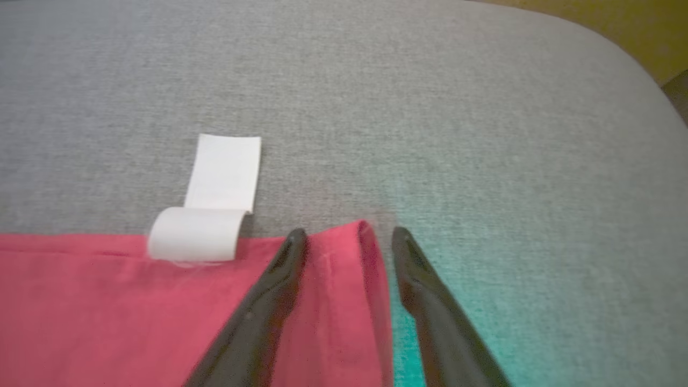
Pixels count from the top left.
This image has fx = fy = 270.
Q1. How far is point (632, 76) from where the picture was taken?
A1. 16.8 cm.

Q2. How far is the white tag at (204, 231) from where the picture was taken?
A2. 9.5 cm.

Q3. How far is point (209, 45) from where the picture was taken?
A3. 13.6 cm.

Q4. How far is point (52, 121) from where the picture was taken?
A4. 11.2 cm.

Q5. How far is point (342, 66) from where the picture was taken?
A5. 13.7 cm.

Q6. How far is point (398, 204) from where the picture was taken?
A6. 11.0 cm.

